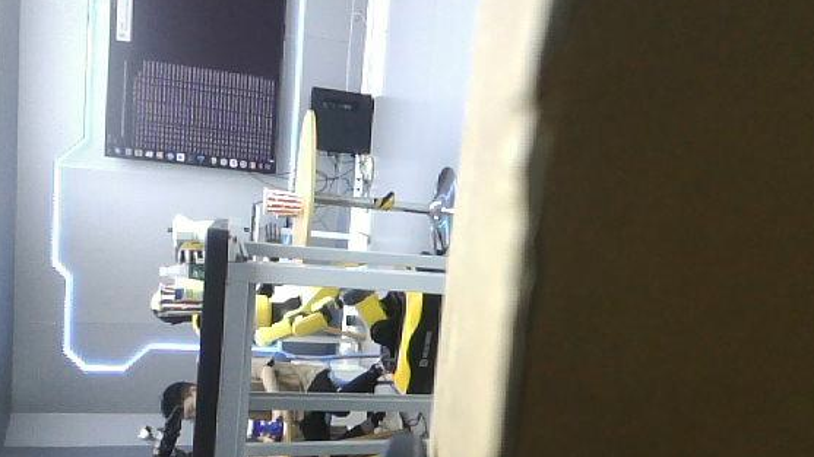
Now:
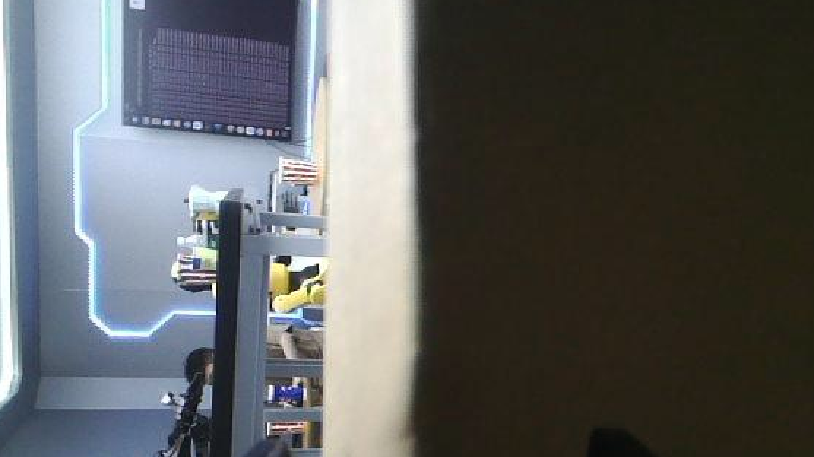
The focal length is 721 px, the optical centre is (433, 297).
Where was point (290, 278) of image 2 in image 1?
[271, 309]
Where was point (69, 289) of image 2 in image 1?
[44, 322]
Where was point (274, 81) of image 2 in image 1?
[258, 115]
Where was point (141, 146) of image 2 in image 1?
[122, 178]
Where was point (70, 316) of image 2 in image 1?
[44, 350]
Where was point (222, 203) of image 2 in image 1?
[210, 231]
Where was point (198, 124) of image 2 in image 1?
[180, 156]
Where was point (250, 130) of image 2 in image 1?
[234, 162]
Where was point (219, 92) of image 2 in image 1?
[203, 125]
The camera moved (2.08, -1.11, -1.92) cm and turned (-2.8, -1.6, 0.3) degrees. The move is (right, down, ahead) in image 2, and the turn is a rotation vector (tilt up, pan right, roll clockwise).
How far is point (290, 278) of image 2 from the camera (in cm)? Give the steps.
Match in image 1: (271, 309)
Lens distortion: small
Corrected for the turn = (271, 309) rotated by (2.8, 1.6, -0.3) degrees = (292, 275)
Parallax in y = 275 - 278 = -3 px, too small to triangulate
Depth ~ 360.1 cm
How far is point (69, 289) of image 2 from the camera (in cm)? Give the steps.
Match in image 1: (44, 322)
Lens distortion: small
Corrected for the turn = (44, 322) rotated by (2.8, 1.6, -0.3) degrees = (70, 289)
Parallax in x = 70 - 69 = 1 px, too small to triangulate
Depth ~ 559.2 cm
